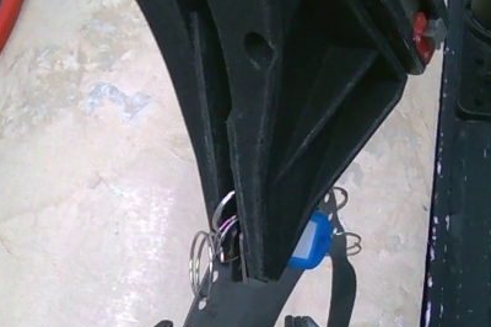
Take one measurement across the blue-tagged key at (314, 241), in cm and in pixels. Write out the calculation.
Actual span ≈ 2.2 cm
Edges: (302, 269), (327, 216)
Span in pixels = √((327 − 302)² + (269 − 216)²) = 59 px
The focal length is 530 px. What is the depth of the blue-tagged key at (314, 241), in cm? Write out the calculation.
Depth = focal length × actual span ÷ span in pixels = 530 × 2.2 ÷ 59 = 19.8 cm
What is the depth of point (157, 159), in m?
0.42
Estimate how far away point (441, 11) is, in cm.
15.4
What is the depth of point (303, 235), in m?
0.20
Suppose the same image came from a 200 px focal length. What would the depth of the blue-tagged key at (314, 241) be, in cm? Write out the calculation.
Depth = focal length × actual span ÷ span in pixels = 200 × 2.2 ÷ 59 = 7.5 cm
